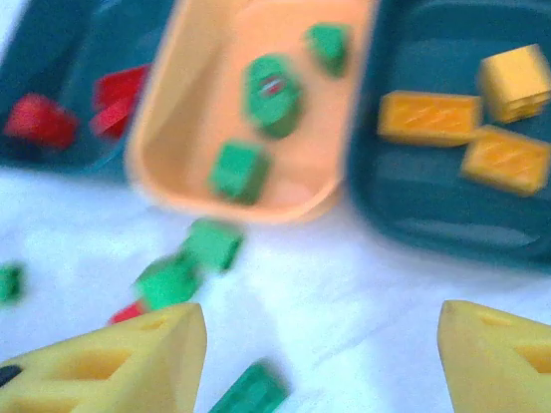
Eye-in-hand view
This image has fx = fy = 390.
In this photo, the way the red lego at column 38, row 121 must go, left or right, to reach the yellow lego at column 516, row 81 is right.
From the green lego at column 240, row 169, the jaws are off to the right as seen in the photo.
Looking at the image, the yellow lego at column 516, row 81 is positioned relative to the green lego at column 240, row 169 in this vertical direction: up.
